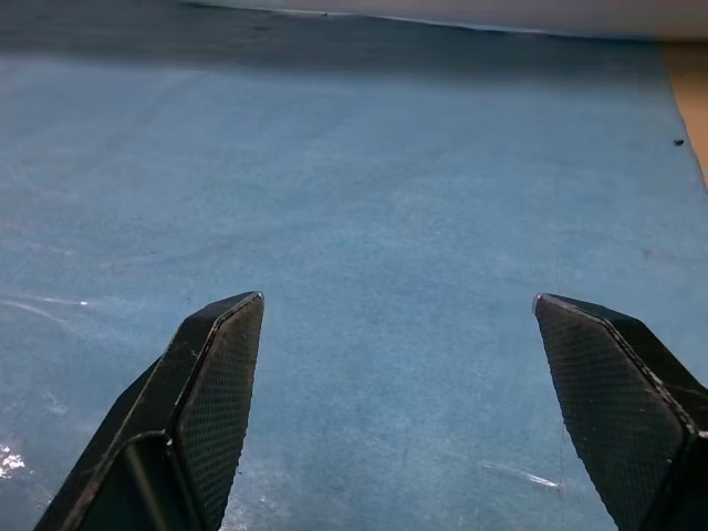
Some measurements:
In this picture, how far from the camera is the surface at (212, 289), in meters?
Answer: roughly 0.199 m
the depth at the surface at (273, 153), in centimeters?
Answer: roughly 28.2 cm
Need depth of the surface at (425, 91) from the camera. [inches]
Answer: roughly 13.0 in
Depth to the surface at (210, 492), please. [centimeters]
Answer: roughly 6.8 cm
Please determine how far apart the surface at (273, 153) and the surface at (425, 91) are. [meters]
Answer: roughly 0.131 m
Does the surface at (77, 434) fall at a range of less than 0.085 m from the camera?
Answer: no
